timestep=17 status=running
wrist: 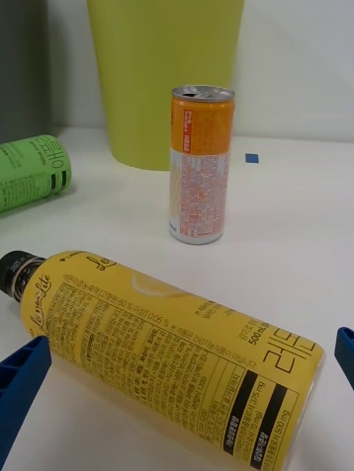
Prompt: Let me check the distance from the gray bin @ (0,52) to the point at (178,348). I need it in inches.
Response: 17.5 in

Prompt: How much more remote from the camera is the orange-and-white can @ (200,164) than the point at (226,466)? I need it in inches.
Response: 4.9 in

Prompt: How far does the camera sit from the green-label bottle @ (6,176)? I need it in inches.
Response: 14.7 in

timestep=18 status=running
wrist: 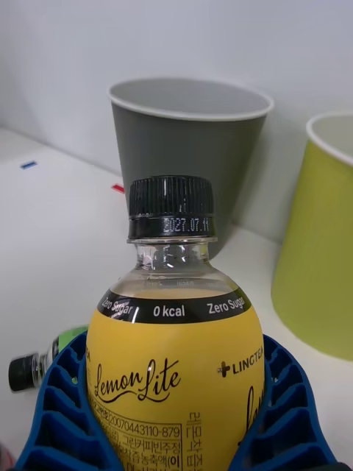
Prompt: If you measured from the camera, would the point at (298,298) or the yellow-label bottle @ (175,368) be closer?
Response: The yellow-label bottle @ (175,368)

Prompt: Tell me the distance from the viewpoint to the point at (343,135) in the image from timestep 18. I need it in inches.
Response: 12.9 in

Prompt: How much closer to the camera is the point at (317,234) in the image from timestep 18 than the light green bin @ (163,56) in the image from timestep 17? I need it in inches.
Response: 6.0 in

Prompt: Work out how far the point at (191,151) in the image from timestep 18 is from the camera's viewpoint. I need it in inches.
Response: 11.9 in

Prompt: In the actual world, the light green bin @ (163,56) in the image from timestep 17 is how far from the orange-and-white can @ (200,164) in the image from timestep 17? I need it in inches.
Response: 7.1 in

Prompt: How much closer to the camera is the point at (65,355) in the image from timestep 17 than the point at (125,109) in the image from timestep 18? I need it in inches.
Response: 3.2 in

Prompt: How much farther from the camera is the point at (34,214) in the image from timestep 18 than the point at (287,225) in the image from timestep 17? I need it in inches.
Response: 4.6 in

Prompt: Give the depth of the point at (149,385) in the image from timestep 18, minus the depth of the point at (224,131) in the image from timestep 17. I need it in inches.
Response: -8.7 in

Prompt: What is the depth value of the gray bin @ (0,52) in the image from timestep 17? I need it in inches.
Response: 18.3 in

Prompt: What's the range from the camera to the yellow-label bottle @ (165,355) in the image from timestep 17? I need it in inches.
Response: 7.1 in

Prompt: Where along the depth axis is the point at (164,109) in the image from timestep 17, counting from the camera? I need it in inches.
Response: 18.2 in

